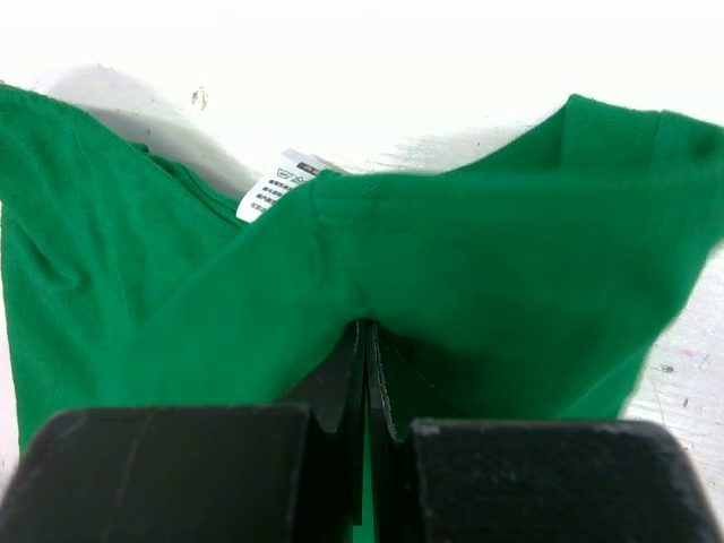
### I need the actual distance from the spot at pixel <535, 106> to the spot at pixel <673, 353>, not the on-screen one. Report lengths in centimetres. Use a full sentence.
The real-world distance between the spot at pixel <535, 106> and the spot at pixel <673, 353> is approximately 8.3 cm.

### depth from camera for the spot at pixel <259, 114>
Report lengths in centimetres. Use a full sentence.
The range from the camera to the spot at pixel <259, 114> is 15.2 cm.

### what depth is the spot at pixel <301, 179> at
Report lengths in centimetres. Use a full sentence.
Along the camera's viewing axis, the spot at pixel <301, 179> is 14.2 cm out.

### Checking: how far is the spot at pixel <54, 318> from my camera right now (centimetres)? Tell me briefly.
The depth of the spot at pixel <54, 318> is 18.3 cm.

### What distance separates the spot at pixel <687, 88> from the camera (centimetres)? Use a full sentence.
The spot at pixel <687, 88> is at a depth of 11.8 cm.

